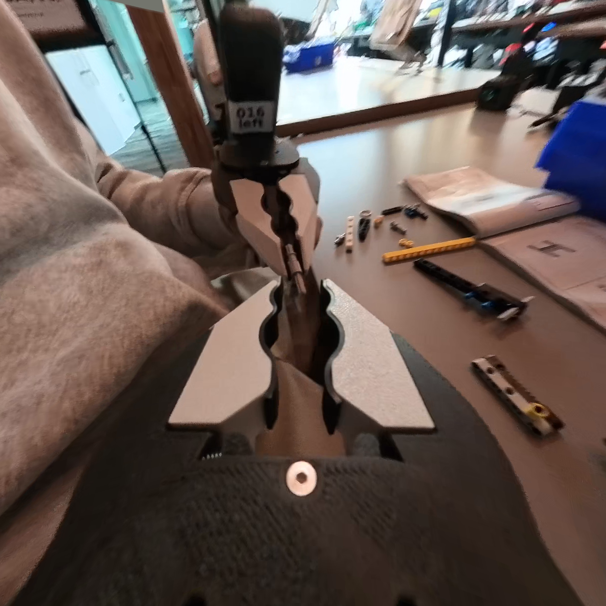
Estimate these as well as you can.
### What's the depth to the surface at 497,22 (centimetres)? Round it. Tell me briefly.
The surface at 497,22 has a depth from the camera of 178 centimetres.

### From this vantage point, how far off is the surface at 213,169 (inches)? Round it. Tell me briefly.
In this image, the depth of the surface at 213,169 is roughly 9 inches.

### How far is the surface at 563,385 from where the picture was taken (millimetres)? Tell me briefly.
The camera is separated from the surface at 563,385 by 175 millimetres.

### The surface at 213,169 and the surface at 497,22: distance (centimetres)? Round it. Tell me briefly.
As the crow flies, the surface at 213,169 to the surface at 497,22 is 281 centimetres.

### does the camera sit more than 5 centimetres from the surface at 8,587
Yes

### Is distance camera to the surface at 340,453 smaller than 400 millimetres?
Yes

